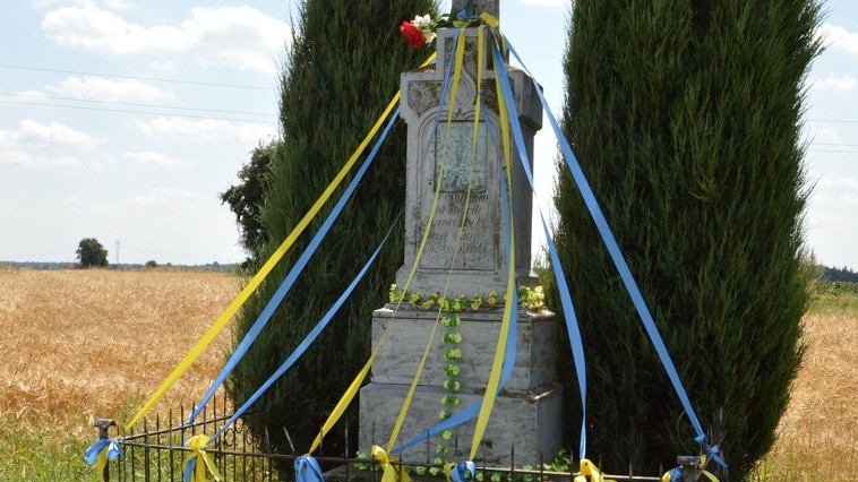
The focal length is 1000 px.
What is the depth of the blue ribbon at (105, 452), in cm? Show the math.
Endpoints: (82, 456), (122, 447)
True size ≈ 21.3 cm
Size in the image = sqrt((122 - 82)^2 + (456 - 447)^2) = 41 px
Depth = focal length * true size / size in the image = 1000 * 21.3 / 41 = 519.5 cm
